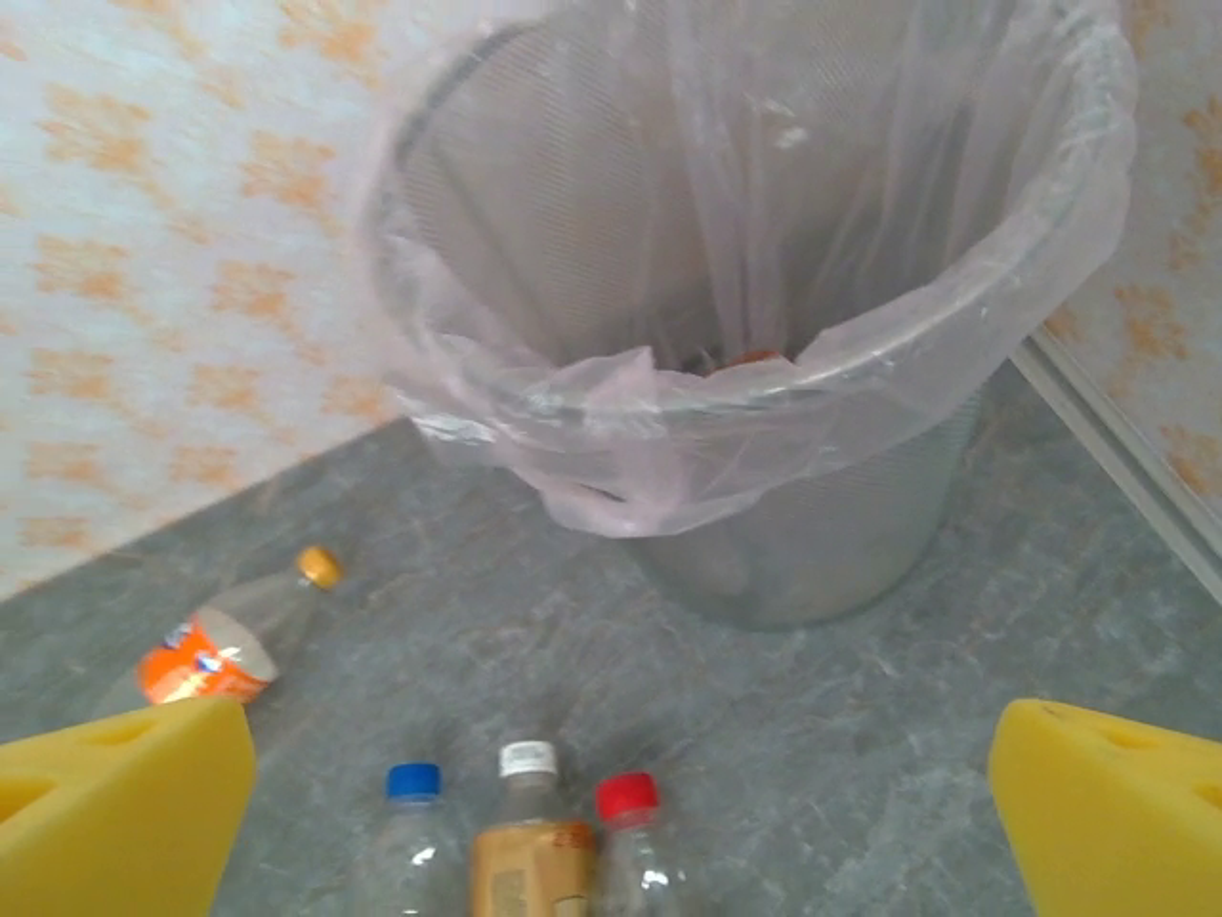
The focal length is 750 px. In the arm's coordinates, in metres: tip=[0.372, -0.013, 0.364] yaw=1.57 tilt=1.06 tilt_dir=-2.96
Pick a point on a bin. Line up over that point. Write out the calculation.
Bin: at (802, 554)
Spot straight below the gripper: (830, 881)
Offset right in the picture: about 0.015 m (measured parallel to the ground, though from here the point appears left of the landing spot)
Offset up in the picture: about 0.127 m
Picture right, in the arm's axes = (cos(yaw), sin(yaw)) = (cos(1.57), sin(1.57)) = (0.001, 1.000)
Picture up, in the arm's axes = (-sin(yaw), cos(yaw)) = (-1.000, 0.001)
Move = offset right * picture right + offset up * picture up = 0.015 * (0.001, 1.000) + 0.127 * (-1.000, 0.001) = (-0.127, 0.015) m
New position = tip + move = (0.372, -0.013) + (-0.127, 0.015) = (0.245, 0.002) m
Distance to move = sqrt((-0.127)^2 + 0.015^2) = 0.128 m
Lined up already (within 0.02 m)? 0.128 >= 0.02, so no
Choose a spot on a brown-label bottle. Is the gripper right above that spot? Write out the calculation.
Brown-label bottle: at (526, 851)
Spot straight below the gripper: (830, 881)
Offset right in the picture: about -0.138 m
Offset up in the picture: about 0.012 m
Picture right, in the arm's axes = (cos(yaw), sin(yaw)) = (cos(1.57), sin(1.57)) = (0.001, 1.000)
Picture up, in the arm's axes = (-sin(yaw), cos(yaw)) = (-1.000, 0.001)
Move = offset right * picture right + offset up * picture up = -0.138 * (0.001, 1.000) + 0.012 * (-1.000, 0.001) = (-0.012, -0.138) m
New position = tip + move = (0.372, -0.013) + (-0.012, -0.138) = (0.360, -0.151) m
Distance to move = sqrt((-0.012)^2 + (-0.138)^2) = 0.139 m
Lined up (within 0.02 m)? 0.139 >= 0.02, so no
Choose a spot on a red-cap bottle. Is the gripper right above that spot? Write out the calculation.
Red-cap bottle: at (627, 812)
Spot straight below the gripper: (830, 881)
Offset right in the picture: about -0.092 m
Offset up in the picture: about 0.030 m
Picture right, in the arm's axes = (cos(yaw), sin(yaw)) = (cos(1.57), sin(1.57)) = (0.001, 1.000)
Picture up, in the arm's axes = (-sin(yaw), cos(yaw)) = (-1.000, 0.001)
Move = offset right * picture right + offset up * picture up = -0.092 * (0.001, 1.000) + 0.030 * (-1.000, 0.001) = (-0.030, -0.092) m
New position = tip + move = (0.372, -0.013) + (-0.030, -0.092) = (0.342, -0.105) m
Distance to move = sqrt((-0.030)^2 + (-0.092)^2) = 0.097 m
Lined up (within 0.02 m)? 0.097 >= 0.02, so no
